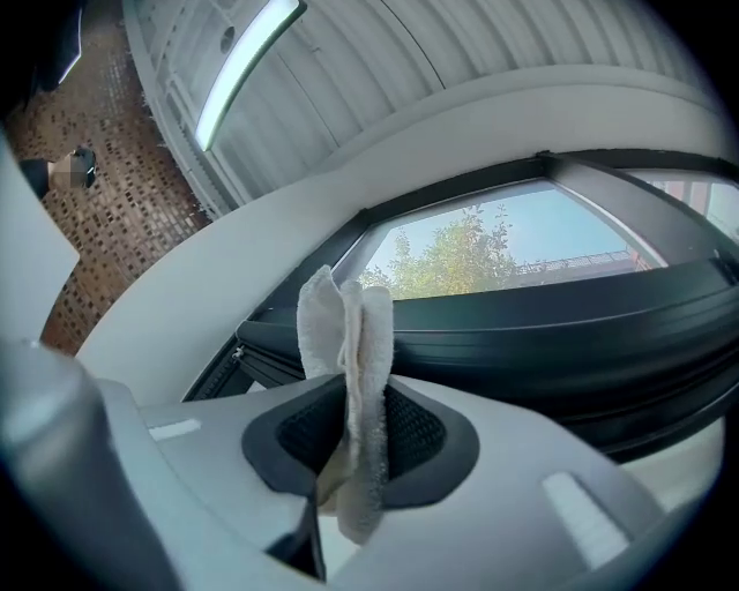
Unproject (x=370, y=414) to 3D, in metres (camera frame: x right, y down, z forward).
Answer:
(0.000, 0.074, 0.093)

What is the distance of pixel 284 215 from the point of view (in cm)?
56.3

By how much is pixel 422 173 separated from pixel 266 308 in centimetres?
85.4

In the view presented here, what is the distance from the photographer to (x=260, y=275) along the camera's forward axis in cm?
47.2

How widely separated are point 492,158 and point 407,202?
0.448 metres

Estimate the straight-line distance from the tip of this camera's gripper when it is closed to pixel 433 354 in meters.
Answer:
0.060

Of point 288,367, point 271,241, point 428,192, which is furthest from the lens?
point 428,192

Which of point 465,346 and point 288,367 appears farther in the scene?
point 288,367

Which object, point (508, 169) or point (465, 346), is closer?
point (465, 346)

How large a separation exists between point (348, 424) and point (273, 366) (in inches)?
8.75

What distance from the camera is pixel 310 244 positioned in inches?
24.43

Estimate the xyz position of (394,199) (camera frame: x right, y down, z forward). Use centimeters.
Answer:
(12.6, -48.6, 83.3)

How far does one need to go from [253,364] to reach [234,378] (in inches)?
4.57

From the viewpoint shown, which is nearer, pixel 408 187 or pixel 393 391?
pixel 393 391

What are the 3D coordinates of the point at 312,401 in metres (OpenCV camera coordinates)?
(-0.027, 0.051, 0.072)

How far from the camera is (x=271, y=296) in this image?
1.529ft

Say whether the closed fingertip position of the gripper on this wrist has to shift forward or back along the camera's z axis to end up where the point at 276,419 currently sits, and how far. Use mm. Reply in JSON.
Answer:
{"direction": "back", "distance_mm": 54}

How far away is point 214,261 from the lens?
380 millimetres

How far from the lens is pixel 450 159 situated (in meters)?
0.627

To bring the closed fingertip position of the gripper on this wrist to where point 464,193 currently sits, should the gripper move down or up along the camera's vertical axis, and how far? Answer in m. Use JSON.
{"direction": "up", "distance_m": 0.504}

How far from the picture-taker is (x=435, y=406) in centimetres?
6.7

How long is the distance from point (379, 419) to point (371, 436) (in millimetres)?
12

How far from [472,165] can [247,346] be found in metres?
1.031

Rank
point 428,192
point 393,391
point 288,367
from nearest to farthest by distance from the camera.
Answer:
point 393,391, point 288,367, point 428,192

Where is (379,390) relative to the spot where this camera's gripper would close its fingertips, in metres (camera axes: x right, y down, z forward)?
(0.013, 0.006, -0.010)

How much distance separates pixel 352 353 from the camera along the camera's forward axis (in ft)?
0.316

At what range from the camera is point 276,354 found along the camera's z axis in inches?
9.68
